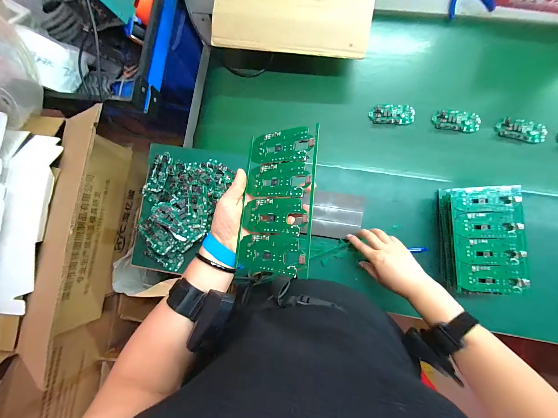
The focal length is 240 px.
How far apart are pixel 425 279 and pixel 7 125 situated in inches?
31.26

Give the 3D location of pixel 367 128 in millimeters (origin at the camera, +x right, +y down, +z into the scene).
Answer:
(204, -185, 542)

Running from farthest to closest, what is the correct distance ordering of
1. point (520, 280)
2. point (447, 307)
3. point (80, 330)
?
1. point (80, 330)
2. point (520, 280)
3. point (447, 307)

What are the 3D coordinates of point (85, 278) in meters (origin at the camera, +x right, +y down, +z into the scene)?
(-0.491, 0.176, 0.598)

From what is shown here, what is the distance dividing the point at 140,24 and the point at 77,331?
81.9 centimetres

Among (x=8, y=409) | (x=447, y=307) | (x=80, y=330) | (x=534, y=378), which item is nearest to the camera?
(x=534, y=378)

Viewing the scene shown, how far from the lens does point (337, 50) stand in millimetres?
492

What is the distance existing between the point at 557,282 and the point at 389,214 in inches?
14.25

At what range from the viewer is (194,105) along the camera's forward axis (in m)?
0.722

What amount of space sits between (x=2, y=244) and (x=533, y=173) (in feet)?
3.573

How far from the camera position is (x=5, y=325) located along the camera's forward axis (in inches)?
17.56

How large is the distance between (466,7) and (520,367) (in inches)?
27.33

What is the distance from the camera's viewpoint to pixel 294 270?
0.276 m

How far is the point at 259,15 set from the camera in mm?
506

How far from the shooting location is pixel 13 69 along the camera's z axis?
428mm

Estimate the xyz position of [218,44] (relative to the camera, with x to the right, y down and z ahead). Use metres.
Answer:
(-0.134, -0.367, 0.525)

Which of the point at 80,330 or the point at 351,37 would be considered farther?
the point at 80,330

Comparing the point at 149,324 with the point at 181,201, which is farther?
the point at 181,201

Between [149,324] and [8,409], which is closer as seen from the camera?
[149,324]

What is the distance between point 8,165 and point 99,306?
407 mm

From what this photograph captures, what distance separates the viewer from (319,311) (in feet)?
1.016

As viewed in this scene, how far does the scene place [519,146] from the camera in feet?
1.722

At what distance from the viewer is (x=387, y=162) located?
534mm
